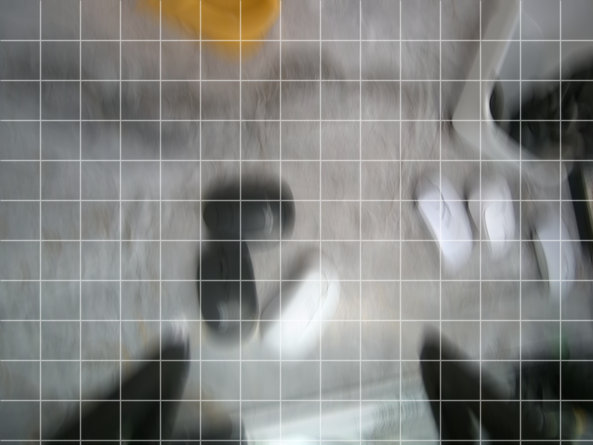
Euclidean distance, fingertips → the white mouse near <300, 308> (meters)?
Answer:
0.181 meters
